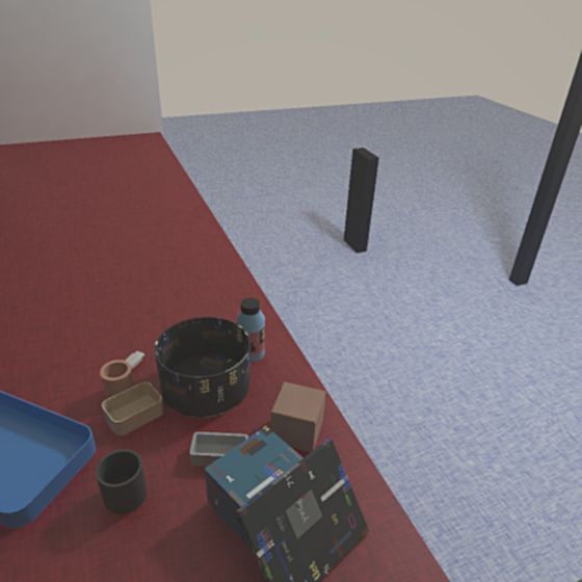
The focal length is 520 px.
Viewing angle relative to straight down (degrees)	56°
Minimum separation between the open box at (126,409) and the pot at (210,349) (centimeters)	0.8 cm
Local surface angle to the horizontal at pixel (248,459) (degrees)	0°
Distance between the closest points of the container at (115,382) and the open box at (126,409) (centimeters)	0.5 cm
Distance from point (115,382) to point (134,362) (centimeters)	8.4 cm
